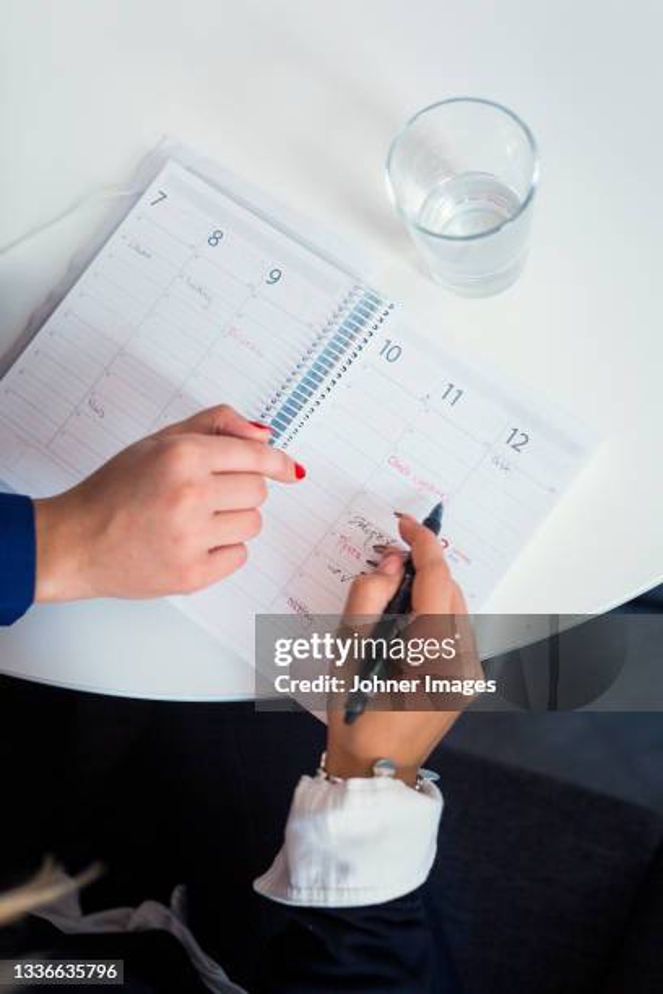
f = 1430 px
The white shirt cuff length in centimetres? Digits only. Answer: 10.1
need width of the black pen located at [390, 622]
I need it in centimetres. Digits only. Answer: 1.0
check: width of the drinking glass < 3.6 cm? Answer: No
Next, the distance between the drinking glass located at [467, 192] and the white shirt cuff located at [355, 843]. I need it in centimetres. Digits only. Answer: 34.9
